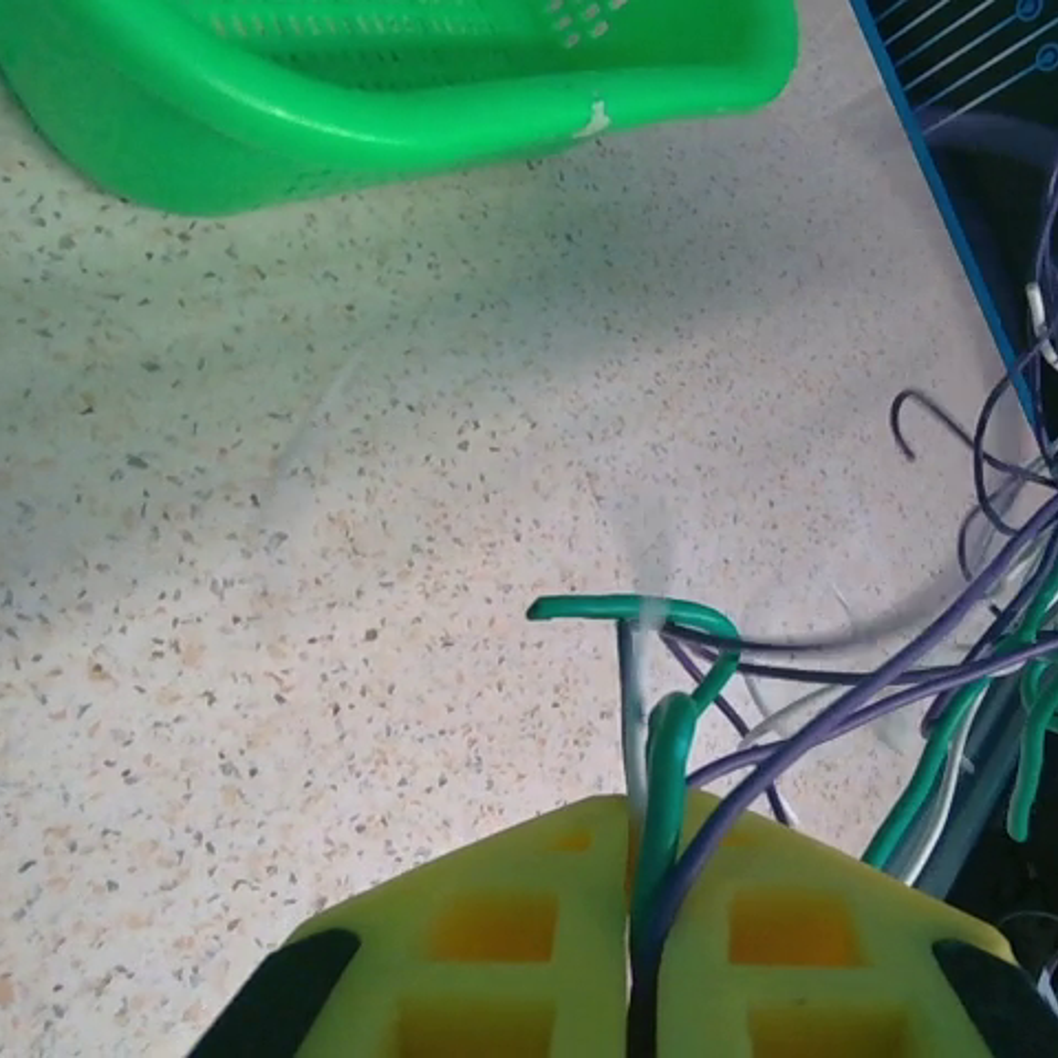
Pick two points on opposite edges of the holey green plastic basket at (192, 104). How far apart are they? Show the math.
Real size ~ 19.7 cm
Edge pixels: (25, 106), (752, 106)
Apparent size = 752 - 25 = 727 px
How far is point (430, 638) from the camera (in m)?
0.25
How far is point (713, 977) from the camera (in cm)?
5.9
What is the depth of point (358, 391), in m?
0.26
